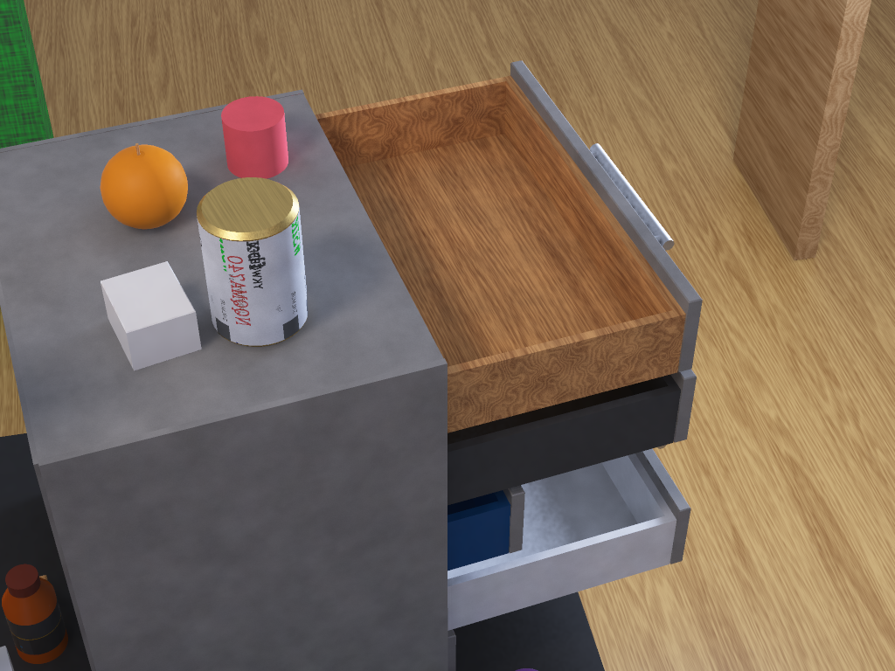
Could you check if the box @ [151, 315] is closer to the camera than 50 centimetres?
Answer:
No
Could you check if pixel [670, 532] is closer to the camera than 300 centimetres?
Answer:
Yes
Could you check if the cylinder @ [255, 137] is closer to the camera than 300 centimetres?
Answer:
Yes
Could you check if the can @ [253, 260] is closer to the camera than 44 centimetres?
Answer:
No
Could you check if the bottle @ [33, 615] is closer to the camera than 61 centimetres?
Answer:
No
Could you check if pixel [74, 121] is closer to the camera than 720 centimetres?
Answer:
Yes
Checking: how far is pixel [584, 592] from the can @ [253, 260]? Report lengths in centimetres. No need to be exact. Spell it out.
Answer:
One hundred thirty-nine centimetres
